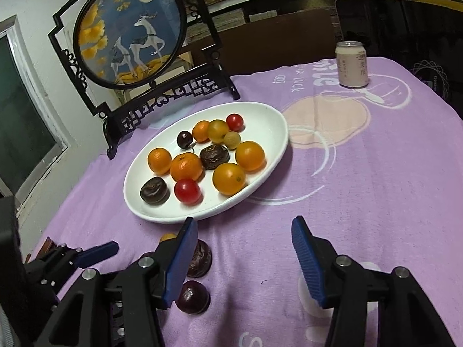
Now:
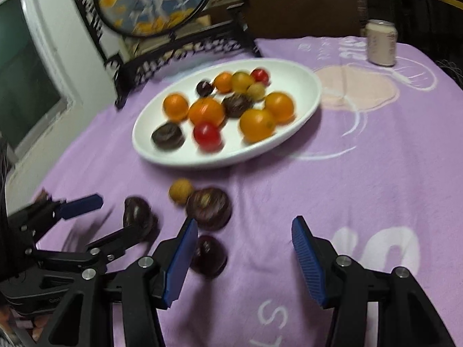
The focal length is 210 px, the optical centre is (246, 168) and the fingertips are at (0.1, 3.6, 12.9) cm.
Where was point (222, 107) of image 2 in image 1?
[199, 160]
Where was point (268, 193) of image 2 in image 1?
[243, 241]
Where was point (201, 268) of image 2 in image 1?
[187, 309]
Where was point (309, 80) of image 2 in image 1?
[279, 121]
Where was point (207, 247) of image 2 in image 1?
[190, 293]
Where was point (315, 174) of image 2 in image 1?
[285, 218]
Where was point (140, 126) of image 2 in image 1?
[130, 180]
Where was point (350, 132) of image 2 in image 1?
[320, 171]
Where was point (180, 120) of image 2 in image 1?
[164, 174]
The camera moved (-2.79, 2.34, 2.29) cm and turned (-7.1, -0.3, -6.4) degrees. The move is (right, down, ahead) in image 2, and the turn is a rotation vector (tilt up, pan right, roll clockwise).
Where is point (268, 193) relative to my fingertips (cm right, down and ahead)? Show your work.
Same point in image 1: (243, 241)
Lens distortion: small
Without the rotation = (243, 241) rotated by (7.1, 0.3, 6.4) degrees = (238, 212)
Shift in x = 238 - 268 = -30 px
Pixels from centre = 238 - 246 = -8 px
Depth = (focal length · move right - pixels from centre · move ahead) / shift = (210 · (-2.79) - (-8) · 2.29) / (-30) = (-585.9 - (-18.32)) / (-30) = -567.58 / (-30) = 18.9 cm
Right of the camera = (x - centre x) · depth / focal length = (268 - 246) · 18.9 / 210 = 2.0 cm
Down from the camera = (y - centre y) · depth / focal length = (193 - 168) · 18.9 / 210 = 2.2 cm
From the fingertips = (right, down, depth) - fingertips = (2.0, 2.2, 18.9) - (0.1, 3.6, 12.9) = (1.9, -1.4, 6.0) cm
Would closing now pinch that exact spot? no
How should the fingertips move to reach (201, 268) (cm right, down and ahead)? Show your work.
Same point in image 1: (187, 309)
Lens distortion: too large to triangulate
Estimated depth ≈ 13.1 cm
Right of the camera ≈ -3.1 cm
Down from the camera ≈ 6.9 cm
From the fingertips = (right, down, depth) - fingertips = (-3.1, 6.9, 13.1) - (0.1, 3.6, 12.9) = (-3.2, 3.3, 0.2) cm
Would closing now pinch that exact spot? no
